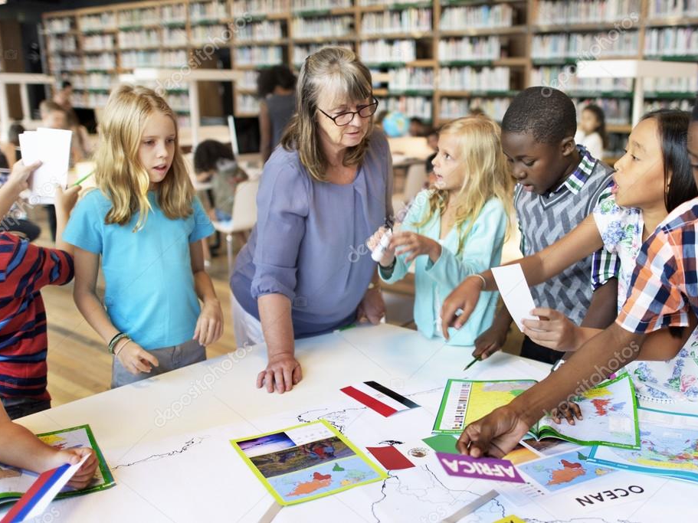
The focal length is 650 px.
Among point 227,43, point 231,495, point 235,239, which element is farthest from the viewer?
point 227,43

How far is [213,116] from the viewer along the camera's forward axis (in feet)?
33.4

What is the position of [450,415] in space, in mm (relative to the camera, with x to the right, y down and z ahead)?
(204, 310, 1310)

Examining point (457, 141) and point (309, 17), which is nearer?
point (457, 141)

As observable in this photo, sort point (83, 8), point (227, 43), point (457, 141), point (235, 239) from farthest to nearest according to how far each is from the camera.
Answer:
1. point (83, 8)
2. point (227, 43)
3. point (235, 239)
4. point (457, 141)

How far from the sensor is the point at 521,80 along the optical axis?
7.08 meters

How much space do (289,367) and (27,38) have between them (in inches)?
504

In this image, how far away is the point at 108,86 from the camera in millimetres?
11303

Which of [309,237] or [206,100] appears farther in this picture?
[206,100]

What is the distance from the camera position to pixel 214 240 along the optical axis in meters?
5.82

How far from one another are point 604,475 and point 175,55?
33.3 ft

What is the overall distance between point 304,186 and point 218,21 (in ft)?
28.8

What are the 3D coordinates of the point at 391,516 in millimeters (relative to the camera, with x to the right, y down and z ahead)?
(66, 392, 1000)

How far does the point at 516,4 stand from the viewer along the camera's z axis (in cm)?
694

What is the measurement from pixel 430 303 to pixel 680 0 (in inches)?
215

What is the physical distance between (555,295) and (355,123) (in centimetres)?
66

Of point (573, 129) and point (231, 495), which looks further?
point (573, 129)

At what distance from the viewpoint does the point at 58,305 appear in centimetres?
419

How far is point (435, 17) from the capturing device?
292 inches

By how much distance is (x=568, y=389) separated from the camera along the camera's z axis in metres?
1.12

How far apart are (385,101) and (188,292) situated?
684cm

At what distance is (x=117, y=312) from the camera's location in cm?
168

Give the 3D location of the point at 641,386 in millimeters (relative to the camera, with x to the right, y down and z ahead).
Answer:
(617, 263, 1366)
